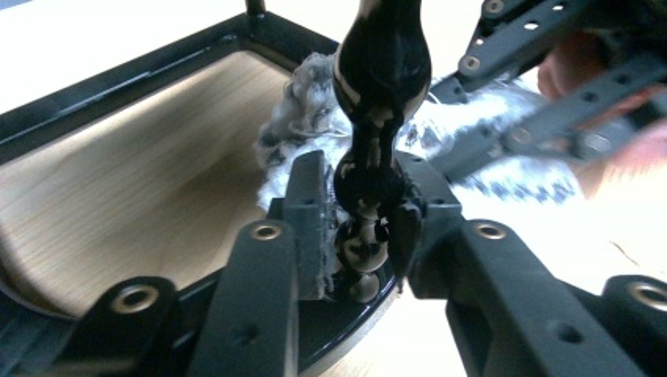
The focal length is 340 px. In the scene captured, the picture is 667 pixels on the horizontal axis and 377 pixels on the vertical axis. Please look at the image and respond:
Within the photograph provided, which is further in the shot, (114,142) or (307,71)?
(114,142)

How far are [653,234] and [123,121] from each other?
301 millimetres

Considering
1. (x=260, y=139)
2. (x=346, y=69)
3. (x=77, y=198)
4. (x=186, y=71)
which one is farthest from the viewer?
(x=186, y=71)

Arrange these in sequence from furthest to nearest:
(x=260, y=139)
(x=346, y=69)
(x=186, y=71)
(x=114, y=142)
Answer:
(x=186, y=71) → (x=114, y=142) → (x=260, y=139) → (x=346, y=69)

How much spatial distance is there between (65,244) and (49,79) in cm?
15.9

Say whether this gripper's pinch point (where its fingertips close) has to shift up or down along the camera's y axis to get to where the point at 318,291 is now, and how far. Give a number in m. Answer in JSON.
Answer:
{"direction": "down", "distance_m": 0.024}

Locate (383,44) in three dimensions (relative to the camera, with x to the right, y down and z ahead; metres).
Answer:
(0.009, -0.026, 0.061)

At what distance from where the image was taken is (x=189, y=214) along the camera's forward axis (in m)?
0.172

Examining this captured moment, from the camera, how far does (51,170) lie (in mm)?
191

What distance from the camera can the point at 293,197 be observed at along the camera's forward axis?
0.084 metres

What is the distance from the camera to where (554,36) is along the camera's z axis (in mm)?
124

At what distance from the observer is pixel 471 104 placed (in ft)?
0.422

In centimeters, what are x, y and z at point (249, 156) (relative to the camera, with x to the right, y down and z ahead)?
(-4.9, -1.9, 19.8)

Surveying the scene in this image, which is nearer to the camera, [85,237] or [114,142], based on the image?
[85,237]

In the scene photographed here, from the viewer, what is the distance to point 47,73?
253 mm

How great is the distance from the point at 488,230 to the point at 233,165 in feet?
0.492

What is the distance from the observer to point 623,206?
0.174 metres

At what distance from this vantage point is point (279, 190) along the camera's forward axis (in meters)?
0.140

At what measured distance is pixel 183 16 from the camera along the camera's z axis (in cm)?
31.2

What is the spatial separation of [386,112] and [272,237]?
0.115ft

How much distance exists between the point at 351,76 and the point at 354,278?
58 mm

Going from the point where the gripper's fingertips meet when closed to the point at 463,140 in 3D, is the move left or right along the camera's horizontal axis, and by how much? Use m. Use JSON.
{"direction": "right", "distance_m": 0.038}

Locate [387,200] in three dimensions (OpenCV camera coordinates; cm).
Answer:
(1.4, 0.3, 8.7)

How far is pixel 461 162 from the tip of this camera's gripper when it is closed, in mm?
42

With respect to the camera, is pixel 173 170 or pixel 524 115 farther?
pixel 173 170

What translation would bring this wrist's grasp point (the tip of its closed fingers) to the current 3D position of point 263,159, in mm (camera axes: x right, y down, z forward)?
(-41, -15, 39)
